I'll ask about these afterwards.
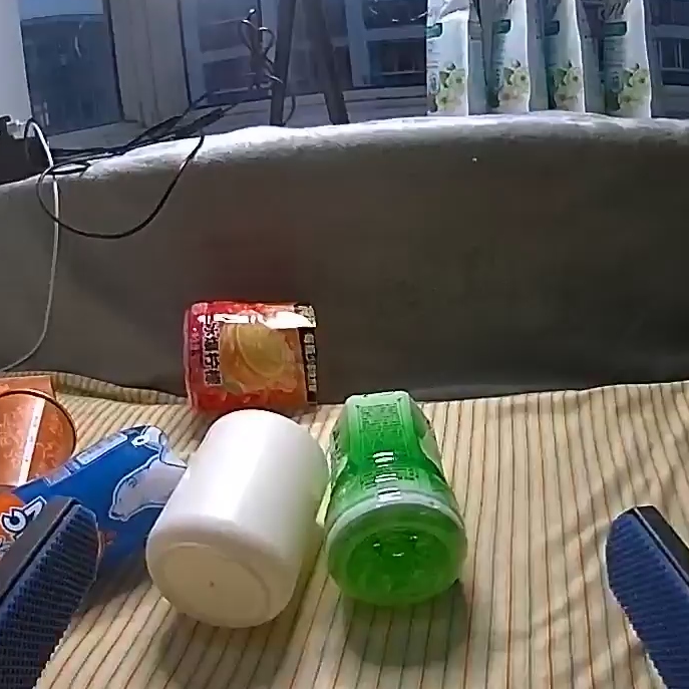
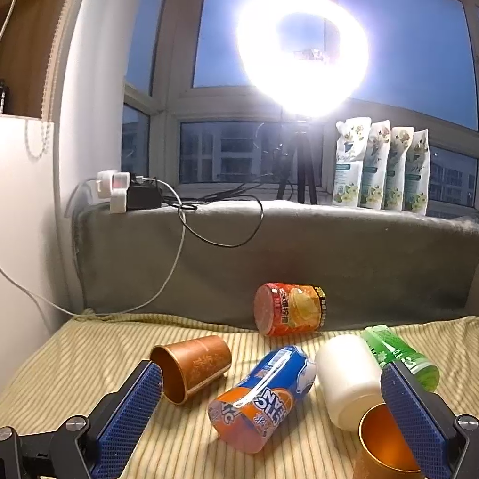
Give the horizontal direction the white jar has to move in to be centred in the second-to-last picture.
Right.
